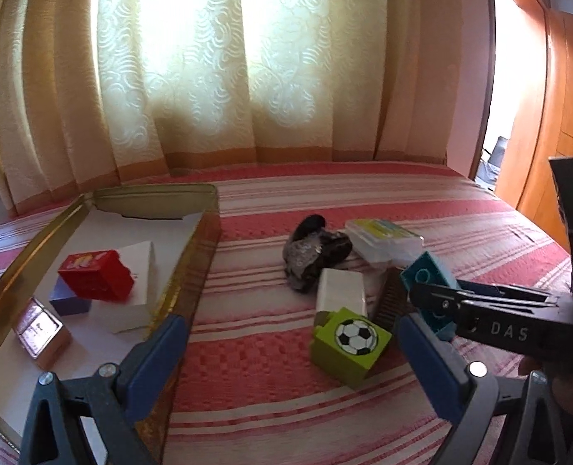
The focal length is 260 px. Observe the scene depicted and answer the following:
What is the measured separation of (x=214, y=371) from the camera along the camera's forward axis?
5.68 inches

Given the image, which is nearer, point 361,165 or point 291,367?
point 291,367

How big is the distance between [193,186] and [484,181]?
13.600ft

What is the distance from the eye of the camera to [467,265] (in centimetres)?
24.2

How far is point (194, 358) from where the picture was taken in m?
0.151

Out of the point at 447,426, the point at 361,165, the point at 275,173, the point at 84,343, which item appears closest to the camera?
the point at 447,426

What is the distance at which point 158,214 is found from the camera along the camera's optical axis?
0.283m

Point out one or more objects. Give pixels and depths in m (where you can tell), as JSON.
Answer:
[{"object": "white box", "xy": [137, 287], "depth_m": 0.160}, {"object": "purple block", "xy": [70, 304]}, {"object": "gold tin tray", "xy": [199, 225], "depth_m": 0.199}, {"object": "red block", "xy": [97, 275], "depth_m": 0.127}, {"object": "striped bedspread", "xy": [279, 416], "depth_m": 0.121}, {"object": "pink foil-wrapped bar", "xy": [43, 333]}]

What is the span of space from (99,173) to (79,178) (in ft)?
0.143

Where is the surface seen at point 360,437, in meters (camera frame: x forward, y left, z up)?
(0.108, -0.042, -0.119)

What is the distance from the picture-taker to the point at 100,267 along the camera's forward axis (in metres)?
0.126

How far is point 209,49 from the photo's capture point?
0.302 meters

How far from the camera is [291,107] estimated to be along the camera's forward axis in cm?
41.2

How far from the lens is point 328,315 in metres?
0.165

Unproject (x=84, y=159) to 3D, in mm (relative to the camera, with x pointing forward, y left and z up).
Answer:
(328, 352, 131)

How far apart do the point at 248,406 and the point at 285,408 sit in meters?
0.022

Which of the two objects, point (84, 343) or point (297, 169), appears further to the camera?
point (297, 169)

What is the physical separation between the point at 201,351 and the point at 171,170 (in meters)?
0.364
